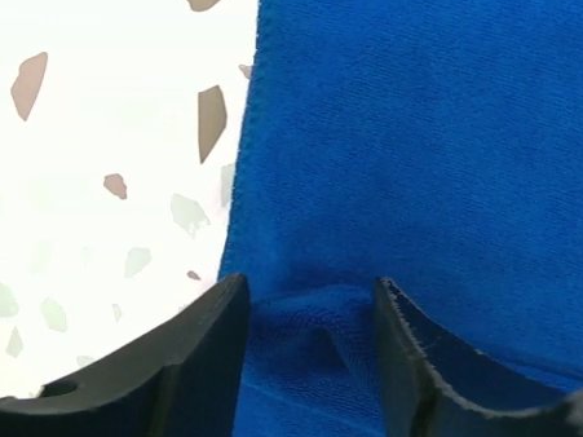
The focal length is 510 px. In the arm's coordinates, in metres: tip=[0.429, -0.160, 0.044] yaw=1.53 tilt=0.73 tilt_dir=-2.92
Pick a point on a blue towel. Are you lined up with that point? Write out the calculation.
Blue towel: at (497, 84)
Where the gripper would land if lowered straight down: (327, 267)
Error right in the picture ≈ 0.053 m
Error up in the picture ≈ 0.060 m
Picture right, in the arm's axes = (cos(yaw), sin(yaw)) = (cos(1.53), sin(1.53)) = (0.041, 0.999)
Picture up, in the arm's axes = (-sin(yaw), cos(yaw)) = (-0.999, 0.041)
Move = error right · picture right + error up · picture up = 0.053 · (0.041, 0.999) + 0.060 · (-0.999, 0.041) = (-0.058, 0.055) m
New position = tip + move = (0.429, -0.160) + (-0.058, 0.055) = (0.371, -0.105) m
Distance to move = √((-0.058)² + 0.055²) = 0.080 m
Lined up (within 0.02 m)? 0.080 ≥ 0.02, so no
